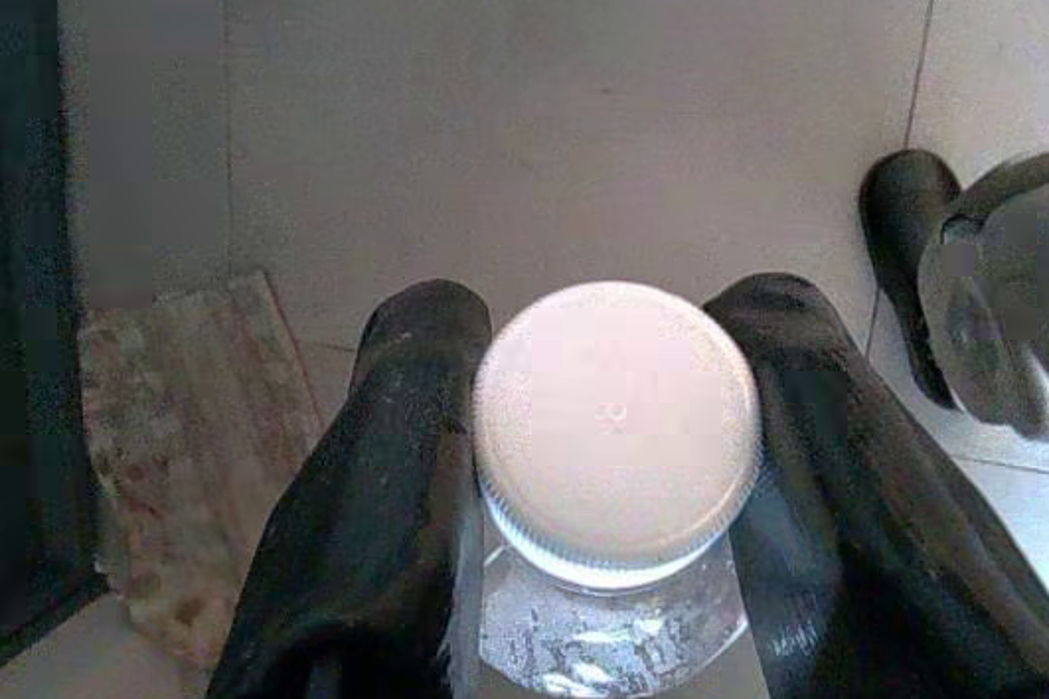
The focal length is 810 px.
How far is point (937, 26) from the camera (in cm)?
60.8
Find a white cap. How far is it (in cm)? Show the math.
Location: (617, 403)
Endpoints: (617, 283), (617, 587)
Span in the image = 587 - 283 = 304 px
Actual span ≈ 3.0 cm
Distance = focal length · actual span / span in the image = 810 · 3.0 / 304 = 8.0 cm
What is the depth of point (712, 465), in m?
0.073
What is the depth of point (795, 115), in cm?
64.7
